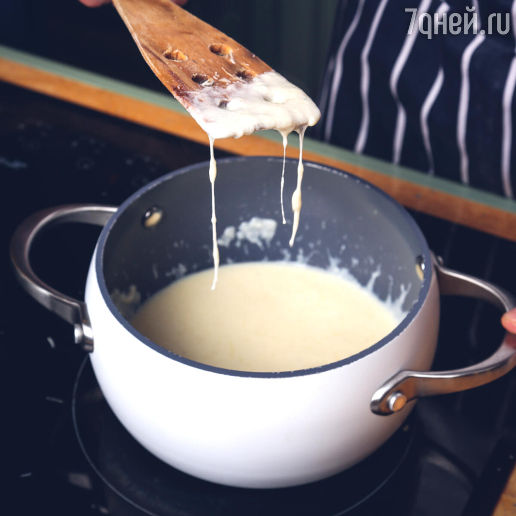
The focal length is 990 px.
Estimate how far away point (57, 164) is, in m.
0.769
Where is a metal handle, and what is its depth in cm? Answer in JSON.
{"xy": [39, 286], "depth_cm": 54.8}
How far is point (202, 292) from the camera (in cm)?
70.4
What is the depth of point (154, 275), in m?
0.694
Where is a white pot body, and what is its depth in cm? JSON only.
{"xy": [253, 405], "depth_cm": 48.6}
